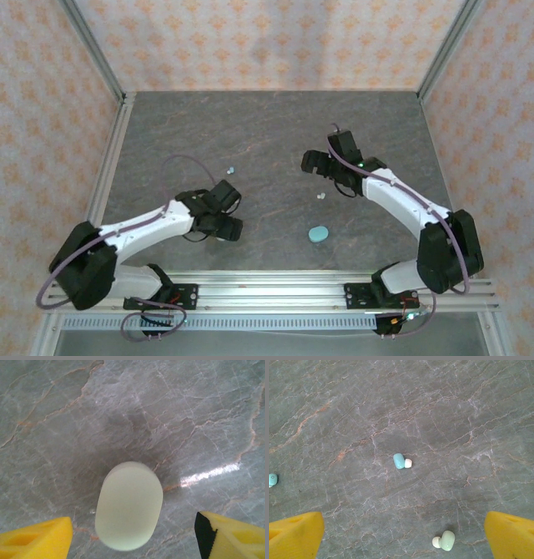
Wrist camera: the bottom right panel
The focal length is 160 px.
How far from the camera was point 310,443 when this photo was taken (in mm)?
284

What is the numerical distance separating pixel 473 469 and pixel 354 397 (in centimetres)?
21.6

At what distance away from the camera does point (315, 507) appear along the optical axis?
0.850 ft

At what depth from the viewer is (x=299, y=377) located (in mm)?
322

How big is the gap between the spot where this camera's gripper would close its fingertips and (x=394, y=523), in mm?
133

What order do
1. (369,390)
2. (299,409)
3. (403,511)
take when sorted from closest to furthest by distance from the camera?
(403,511), (369,390), (299,409)

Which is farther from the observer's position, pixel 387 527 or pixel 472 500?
pixel 387 527

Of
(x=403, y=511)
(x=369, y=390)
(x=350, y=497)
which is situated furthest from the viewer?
(x=369, y=390)

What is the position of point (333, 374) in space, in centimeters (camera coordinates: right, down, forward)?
(-12.7, -15.2, 29.3)

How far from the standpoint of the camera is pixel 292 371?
1.086ft

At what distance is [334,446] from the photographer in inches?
10.49

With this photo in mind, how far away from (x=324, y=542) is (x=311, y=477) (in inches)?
4.14

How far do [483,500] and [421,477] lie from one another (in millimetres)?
78

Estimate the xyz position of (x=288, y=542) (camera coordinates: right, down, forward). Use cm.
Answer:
(-4.8, 3.5, 6.7)

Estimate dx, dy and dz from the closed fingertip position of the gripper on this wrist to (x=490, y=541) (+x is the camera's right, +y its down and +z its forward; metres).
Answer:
(0.048, 0.011, -0.004)

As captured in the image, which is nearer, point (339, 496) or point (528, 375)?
point (528, 375)

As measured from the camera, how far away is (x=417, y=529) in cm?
20.5

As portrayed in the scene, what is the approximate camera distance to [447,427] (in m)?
0.214

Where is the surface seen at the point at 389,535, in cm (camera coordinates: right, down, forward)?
(-1.8, 10.4, 21.5)

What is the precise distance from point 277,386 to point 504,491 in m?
0.452

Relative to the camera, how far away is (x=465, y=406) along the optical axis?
8.28 inches

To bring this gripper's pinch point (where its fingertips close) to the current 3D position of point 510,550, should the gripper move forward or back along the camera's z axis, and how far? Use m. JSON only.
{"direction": "back", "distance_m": 0.021}

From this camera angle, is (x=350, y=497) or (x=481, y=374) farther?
(x=350, y=497)

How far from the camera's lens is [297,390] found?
31.8cm

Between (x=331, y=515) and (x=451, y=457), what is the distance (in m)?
0.198

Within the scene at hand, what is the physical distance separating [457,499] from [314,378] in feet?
1.084

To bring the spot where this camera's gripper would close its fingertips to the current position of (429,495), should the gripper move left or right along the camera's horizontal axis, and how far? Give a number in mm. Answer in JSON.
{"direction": "right", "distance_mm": 34}
